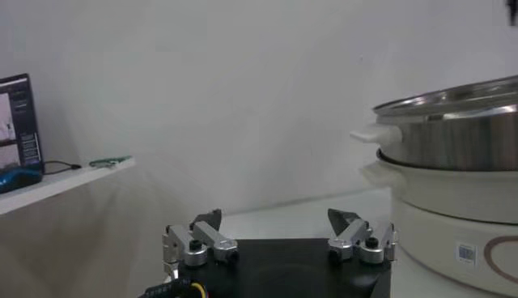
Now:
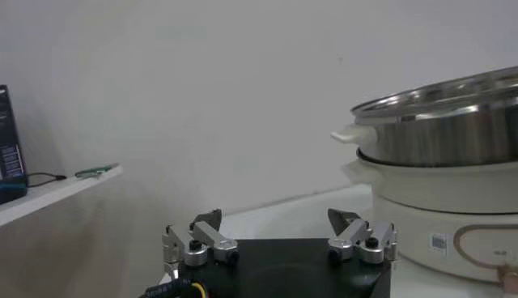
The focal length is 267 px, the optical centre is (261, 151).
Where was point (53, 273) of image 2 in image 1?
[64, 261]
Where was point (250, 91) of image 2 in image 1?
[266, 89]
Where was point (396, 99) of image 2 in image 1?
[423, 99]
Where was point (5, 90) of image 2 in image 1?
[27, 78]
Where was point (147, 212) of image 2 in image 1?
[158, 206]
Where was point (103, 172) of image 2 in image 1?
[116, 163]
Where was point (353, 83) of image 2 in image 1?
[373, 84]
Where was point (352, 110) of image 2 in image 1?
[374, 109]
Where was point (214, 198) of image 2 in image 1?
[225, 196]
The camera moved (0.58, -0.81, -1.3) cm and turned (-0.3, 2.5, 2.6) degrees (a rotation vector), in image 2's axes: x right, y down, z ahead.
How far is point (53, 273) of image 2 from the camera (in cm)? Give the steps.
Same point in image 1: (64, 261)
Lens distortion: small
Without the rotation = (64, 261) rotated by (0.3, -2.5, -2.6) degrees = (51, 272)
Disparity in x = 51 - 53 = -2 px, too small to triangulate
Estimated depth ~ 80.0 cm
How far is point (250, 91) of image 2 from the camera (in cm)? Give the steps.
Same point in image 1: (266, 89)
Lens distortion: small
Without the rotation = (266, 89) rotated by (0.3, -2.5, -2.6) degrees = (251, 88)
Disparity in y = 88 - 91 = -3 px, too small to triangulate
Estimated depth ~ 68.1 cm
